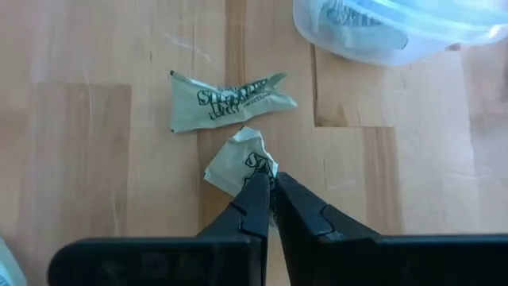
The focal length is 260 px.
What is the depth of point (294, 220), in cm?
7.8
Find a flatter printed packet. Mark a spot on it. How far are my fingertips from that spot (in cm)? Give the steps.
Where the fingertips would meet: pixel (278, 185), depth ≈ 10.9 cm
Flatter printed packet: pixel (242, 159), depth ≈ 11.3 cm
Forward = object depth − fingertip depth = 11.3 − 10.9 = 0.4 cm
Right of the fingertips ≈ -1.5 cm
Down from the fingertips ≈ -1.1 cm
Distance = √(forward² + right² + down²) = √(0.4² + (-1.5)² + (-1.1)²) = 1.9 cm
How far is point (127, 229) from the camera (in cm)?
11.2
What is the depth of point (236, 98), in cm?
11.2
